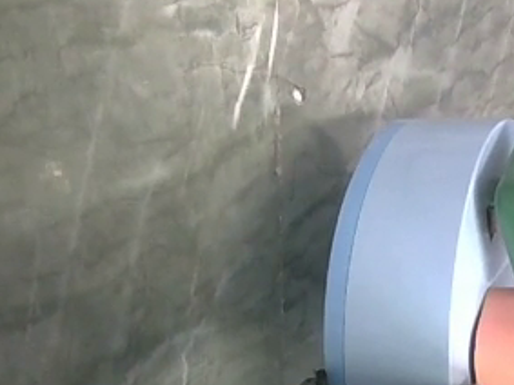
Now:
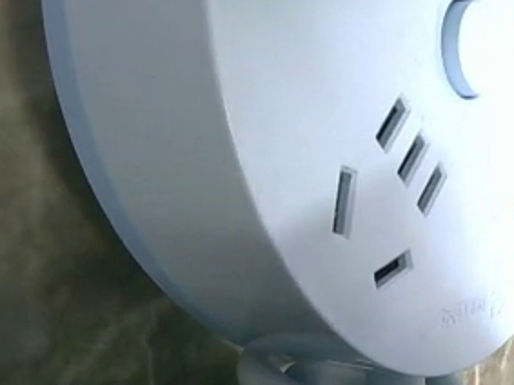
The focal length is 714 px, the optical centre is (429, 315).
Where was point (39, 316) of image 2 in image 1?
[124, 326]
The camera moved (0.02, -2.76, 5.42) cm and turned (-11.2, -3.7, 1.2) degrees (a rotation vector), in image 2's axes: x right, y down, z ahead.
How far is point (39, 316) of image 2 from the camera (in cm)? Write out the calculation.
Same point in image 1: (124, 326)
Lens distortion: small
With the camera's turn undone = (124, 326) rotated by (11.2, 3.7, -1.2) degrees = (172, 192)
Disparity in x = 172 - 39 = 133 px
Pixels from centre = 172 - 429 = -257 px
Depth = (focal length * move right - pixels from centre * move ahead) / disparity = (714 * 0.02 - (-257) * 5.42) / 133 = (14.28 - (-1392.94)) / 133 = 1407.22 / 133 = 10.6 cm
